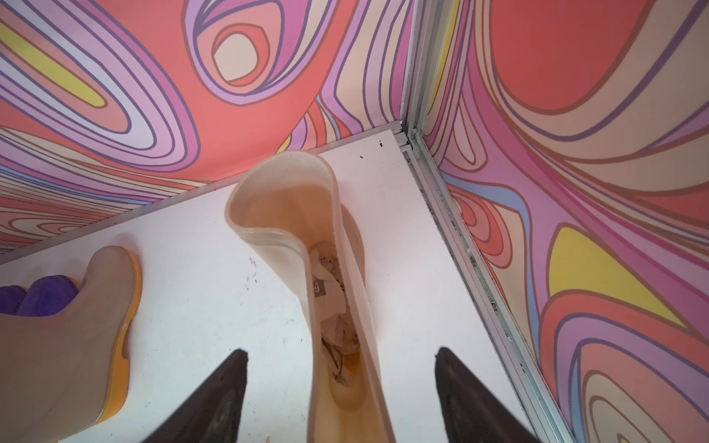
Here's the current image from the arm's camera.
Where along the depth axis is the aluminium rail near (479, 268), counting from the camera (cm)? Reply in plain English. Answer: Roughly 40.5 cm from the viewpoint.
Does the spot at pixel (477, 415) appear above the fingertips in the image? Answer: No.
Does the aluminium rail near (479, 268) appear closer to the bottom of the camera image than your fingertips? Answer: No.
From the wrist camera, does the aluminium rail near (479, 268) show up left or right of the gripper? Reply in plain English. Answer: Right, that's it.
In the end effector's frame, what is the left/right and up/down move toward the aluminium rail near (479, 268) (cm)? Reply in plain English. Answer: It's 22.2 cm right and 15.7 cm down in the gripper's frame.
